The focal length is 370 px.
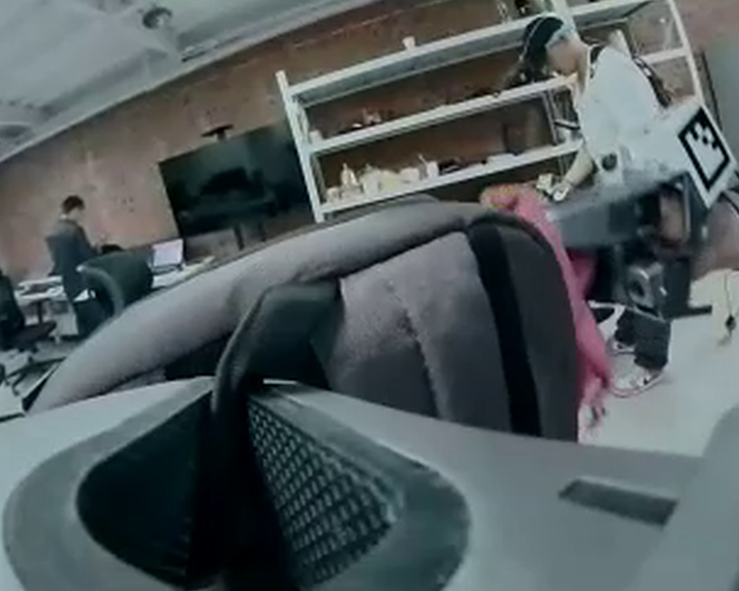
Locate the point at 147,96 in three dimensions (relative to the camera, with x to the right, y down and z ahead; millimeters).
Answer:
(-2089, -1934, 2788)

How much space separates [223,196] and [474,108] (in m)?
1.969

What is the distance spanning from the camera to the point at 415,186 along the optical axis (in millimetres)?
2530

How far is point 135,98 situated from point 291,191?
2.036 meters

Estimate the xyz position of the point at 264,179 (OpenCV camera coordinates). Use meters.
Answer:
(-0.774, -0.882, 2.668)

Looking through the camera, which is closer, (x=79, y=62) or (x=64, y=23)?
(x=64, y=23)

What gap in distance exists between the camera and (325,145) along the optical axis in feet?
7.880

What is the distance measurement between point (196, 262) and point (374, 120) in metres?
2.043

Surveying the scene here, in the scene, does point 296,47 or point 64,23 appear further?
point 296,47

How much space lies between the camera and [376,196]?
255.5cm

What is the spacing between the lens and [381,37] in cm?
270.9

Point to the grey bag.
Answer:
(423, 299)

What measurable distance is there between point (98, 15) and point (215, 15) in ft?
4.205

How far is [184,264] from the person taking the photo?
9.990 ft

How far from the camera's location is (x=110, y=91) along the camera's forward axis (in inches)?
105.06

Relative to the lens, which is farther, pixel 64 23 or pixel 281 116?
pixel 281 116

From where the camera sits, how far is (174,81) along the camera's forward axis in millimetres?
2756

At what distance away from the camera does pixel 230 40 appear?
2.600m
